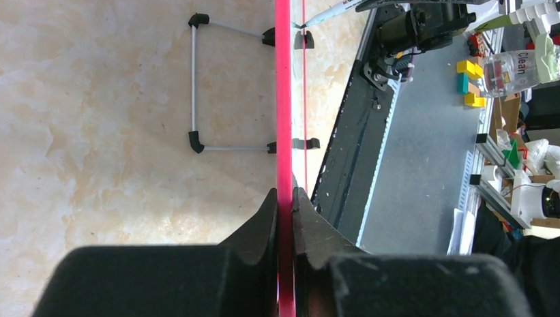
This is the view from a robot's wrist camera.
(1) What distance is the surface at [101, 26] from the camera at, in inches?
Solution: 11.1 inches
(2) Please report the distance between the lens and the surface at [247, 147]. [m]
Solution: 0.371 metres
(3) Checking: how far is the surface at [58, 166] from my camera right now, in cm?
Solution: 26.1 centimetres
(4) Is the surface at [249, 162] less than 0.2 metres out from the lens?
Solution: no
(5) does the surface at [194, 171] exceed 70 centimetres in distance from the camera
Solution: no
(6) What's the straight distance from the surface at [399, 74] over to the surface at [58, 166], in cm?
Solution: 56.5 centimetres
